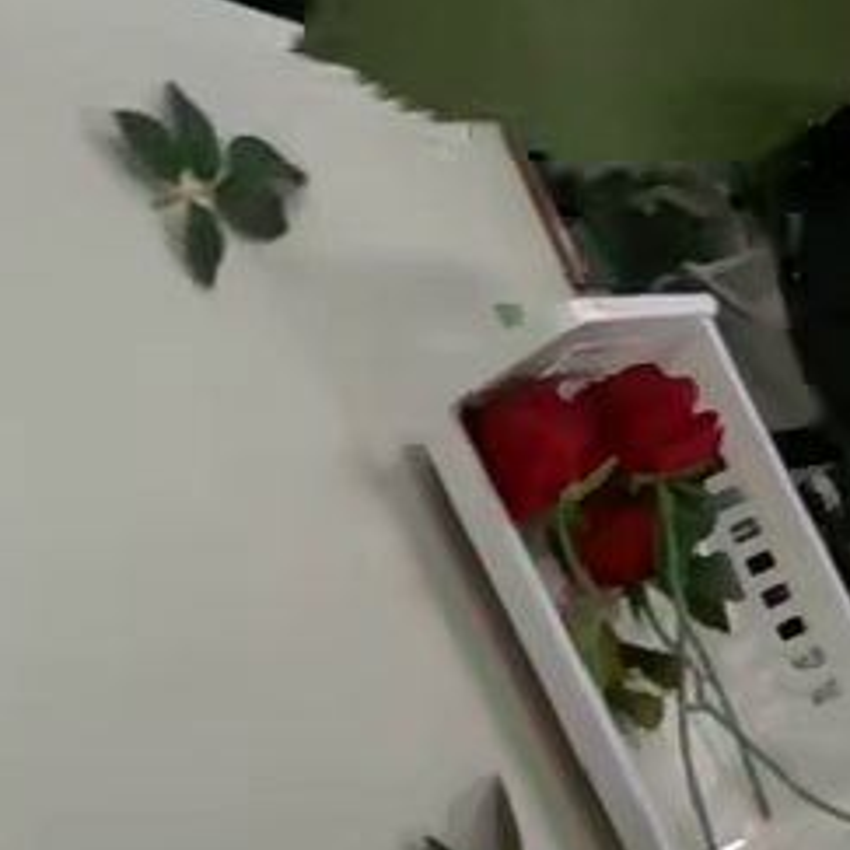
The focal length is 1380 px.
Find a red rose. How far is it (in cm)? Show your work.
Location: (533, 445)
Edges: (515, 391), (565, 491)
Span in pixels = √((565 − 515)² + (491 − 391)²) = 112 px
Real span ≈ 6.2 cm
Depth = focal length × real span ÷ span in pixels = 1380 × 6.2 ÷ 112 = 76.4 cm
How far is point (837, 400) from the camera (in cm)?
22.3
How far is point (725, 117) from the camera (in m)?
0.20
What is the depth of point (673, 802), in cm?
81.8
